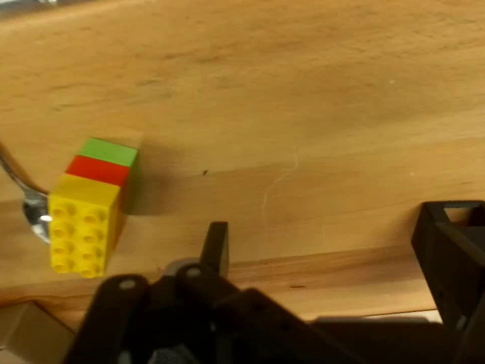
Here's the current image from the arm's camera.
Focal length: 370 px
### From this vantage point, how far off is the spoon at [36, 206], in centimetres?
About 27.9 cm from the camera.

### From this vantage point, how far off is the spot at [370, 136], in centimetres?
About 23.0 cm from the camera.

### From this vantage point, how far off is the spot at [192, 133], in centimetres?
About 23.6 cm from the camera.

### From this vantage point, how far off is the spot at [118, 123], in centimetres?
About 23.4 cm from the camera.

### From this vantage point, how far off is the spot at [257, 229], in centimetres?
About 28.7 cm from the camera.

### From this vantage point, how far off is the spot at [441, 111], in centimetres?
About 21.8 cm from the camera.

